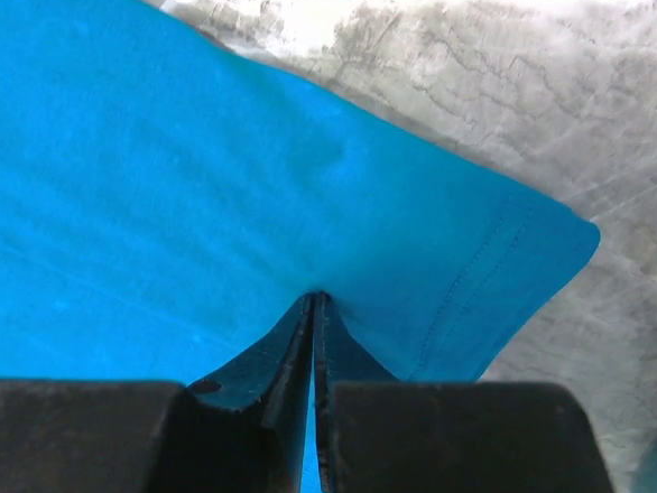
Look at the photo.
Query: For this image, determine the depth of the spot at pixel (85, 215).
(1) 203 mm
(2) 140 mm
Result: 2
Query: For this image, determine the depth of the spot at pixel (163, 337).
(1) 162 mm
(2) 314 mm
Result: 1
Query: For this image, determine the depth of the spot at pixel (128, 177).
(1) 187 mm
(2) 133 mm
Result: 2
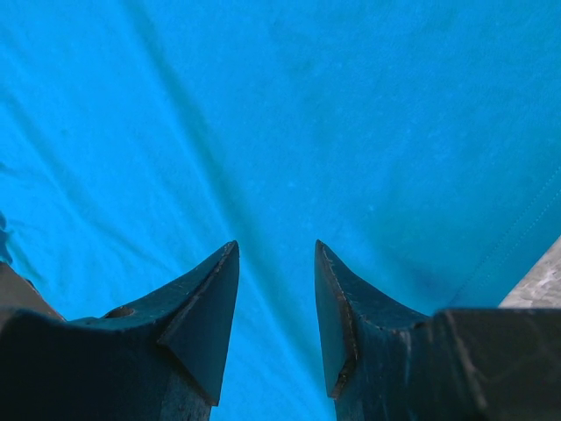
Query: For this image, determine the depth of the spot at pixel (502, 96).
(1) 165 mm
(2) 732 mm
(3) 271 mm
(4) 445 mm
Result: 1
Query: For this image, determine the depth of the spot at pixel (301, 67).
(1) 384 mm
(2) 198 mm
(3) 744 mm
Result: 2
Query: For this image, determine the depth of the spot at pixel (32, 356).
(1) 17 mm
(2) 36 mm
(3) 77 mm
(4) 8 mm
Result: 2
